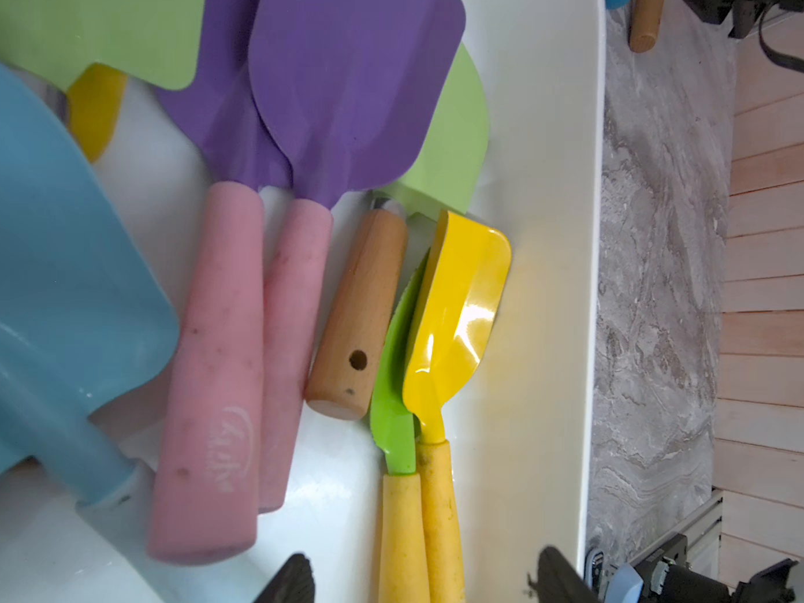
direction to move the wooden handle located at (348, 357) to reach the shovel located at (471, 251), left or right: right
Considering only the image's vertical axis, the way the shovel lies from the yellow handle located at (409, 554) is up.
The position of the yellow handle located at (409, 554), relative to the wooden handle located at (348, 357) in the camera's left/right, up/down and forward/back directions, is 21 millimetres to the right, 81 millimetres down and 30 millimetres forward.
